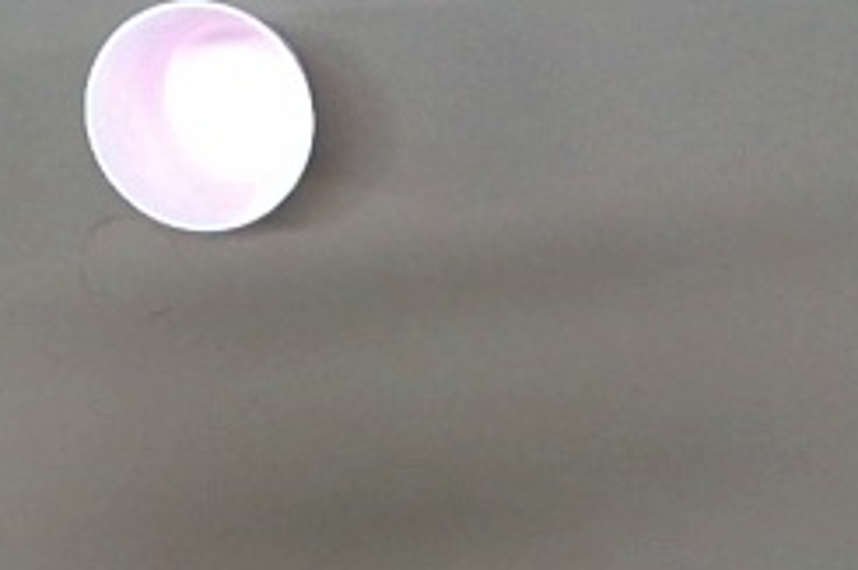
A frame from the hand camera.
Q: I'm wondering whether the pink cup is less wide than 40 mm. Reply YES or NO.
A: NO
